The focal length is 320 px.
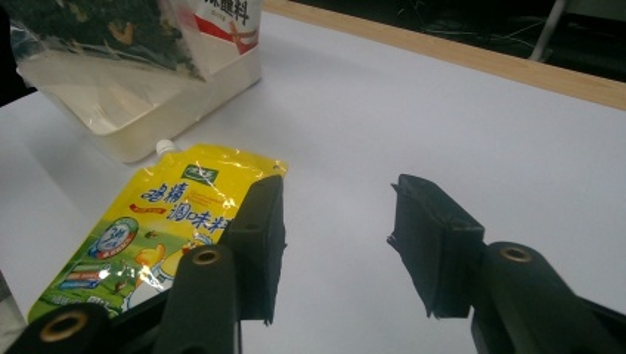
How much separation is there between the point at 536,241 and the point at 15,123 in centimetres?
61.2

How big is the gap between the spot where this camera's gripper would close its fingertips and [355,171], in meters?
0.205

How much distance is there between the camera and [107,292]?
9.11 inches

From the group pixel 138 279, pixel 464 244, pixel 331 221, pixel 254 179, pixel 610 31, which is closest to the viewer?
pixel 464 244

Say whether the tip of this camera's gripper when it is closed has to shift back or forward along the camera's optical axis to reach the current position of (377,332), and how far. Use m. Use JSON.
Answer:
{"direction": "forward", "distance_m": 0.104}

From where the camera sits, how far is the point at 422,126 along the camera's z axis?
0.348 meters

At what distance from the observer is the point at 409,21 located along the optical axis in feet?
5.732

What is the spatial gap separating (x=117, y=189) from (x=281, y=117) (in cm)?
19.2

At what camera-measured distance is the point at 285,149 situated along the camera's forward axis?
0.344 meters

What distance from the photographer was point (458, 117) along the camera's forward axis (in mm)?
352

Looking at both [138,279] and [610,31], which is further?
[610,31]

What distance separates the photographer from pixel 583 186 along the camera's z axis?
10.92 inches

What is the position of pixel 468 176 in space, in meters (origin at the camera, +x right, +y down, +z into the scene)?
(0.145, -0.001, 0.297)

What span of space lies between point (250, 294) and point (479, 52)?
515 mm

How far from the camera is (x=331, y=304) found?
232 millimetres

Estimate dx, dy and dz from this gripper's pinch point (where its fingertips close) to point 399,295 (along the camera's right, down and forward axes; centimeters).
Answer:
(5.4, 8.0, 11.9)

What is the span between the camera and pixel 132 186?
1.030ft

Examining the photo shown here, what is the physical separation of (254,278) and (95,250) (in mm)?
252

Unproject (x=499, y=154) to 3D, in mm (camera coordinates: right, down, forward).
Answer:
(182, -22, 311)

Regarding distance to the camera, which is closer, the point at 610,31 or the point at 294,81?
the point at 294,81

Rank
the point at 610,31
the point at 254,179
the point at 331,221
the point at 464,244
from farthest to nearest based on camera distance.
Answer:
1. the point at 610,31
2. the point at 254,179
3. the point at 331,221
4. the point at 464,244

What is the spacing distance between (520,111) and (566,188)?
0.107 meters

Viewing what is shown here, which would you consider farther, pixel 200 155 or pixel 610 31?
pixel 610 31

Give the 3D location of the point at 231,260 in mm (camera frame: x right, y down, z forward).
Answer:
(-17, 17, 67)

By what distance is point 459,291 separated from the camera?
2.87 inches

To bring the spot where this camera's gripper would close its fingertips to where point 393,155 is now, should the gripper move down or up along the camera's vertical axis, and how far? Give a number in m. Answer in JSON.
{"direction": "up", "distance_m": 0.028}

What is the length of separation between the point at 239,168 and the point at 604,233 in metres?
0.309
